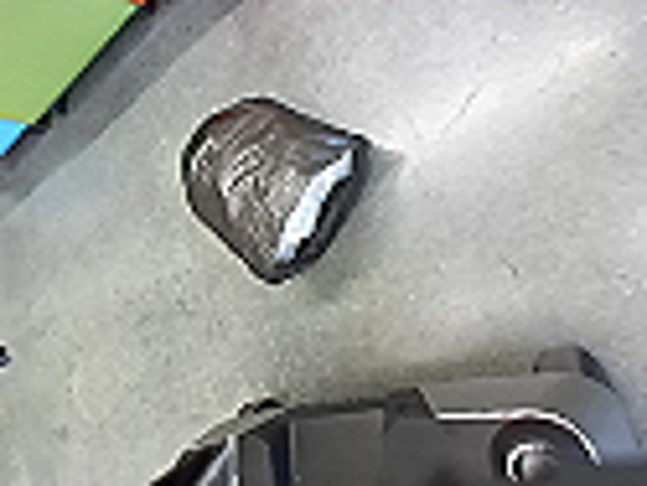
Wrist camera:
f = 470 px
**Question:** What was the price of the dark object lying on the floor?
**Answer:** The photo cannot show its price.

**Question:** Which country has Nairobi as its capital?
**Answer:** Nairobi is the capital of Kenya.

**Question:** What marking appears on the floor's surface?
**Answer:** Small dark specks

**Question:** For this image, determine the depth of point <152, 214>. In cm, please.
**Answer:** around 125.5 centimetres

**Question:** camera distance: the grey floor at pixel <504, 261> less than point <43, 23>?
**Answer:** yes

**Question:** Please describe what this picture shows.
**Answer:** A dark, wrinkled, shiny object with a bright white patch along one side rests on a grey floor, with part of a dark mechanical device at the bottom and a green surface in the top left corner.

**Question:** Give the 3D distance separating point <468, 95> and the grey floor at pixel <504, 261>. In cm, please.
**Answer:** around 28.7 centimetres

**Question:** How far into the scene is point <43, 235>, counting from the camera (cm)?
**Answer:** around 157.1 centimetres

